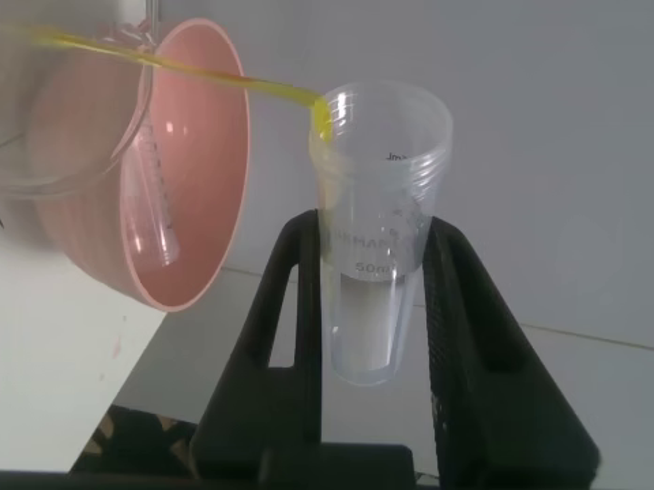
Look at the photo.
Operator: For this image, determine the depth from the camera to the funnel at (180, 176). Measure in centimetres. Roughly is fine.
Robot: 29 centimetres
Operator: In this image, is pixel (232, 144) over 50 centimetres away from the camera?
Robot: nope
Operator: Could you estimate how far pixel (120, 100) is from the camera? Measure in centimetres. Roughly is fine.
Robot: 17 centimetres
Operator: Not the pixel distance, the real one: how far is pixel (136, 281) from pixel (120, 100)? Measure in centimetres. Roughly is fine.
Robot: 8 centimetres
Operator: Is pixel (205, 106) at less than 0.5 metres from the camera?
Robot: yep
